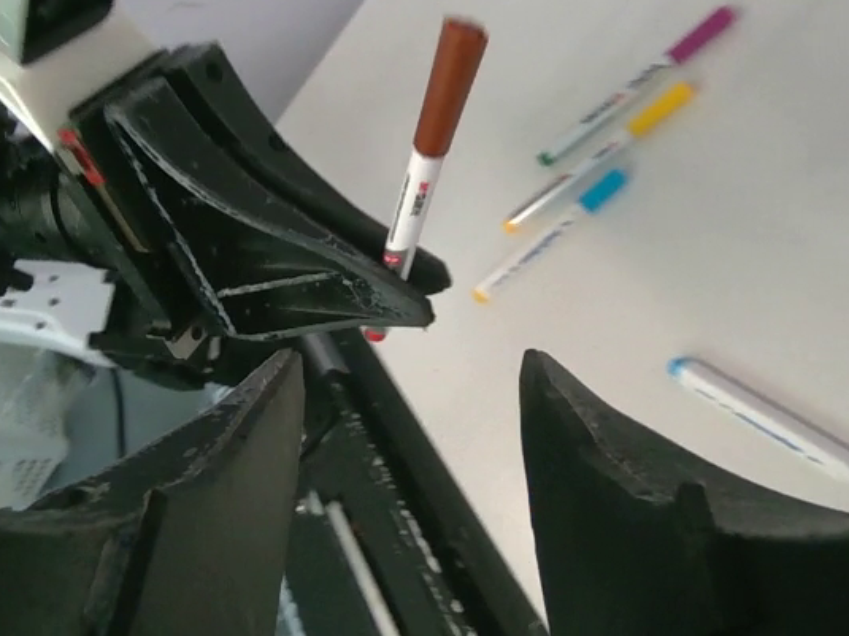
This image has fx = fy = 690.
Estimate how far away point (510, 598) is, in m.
0.381
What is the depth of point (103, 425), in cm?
75.9
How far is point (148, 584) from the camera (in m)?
0.058
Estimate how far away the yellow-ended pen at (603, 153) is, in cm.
41.9
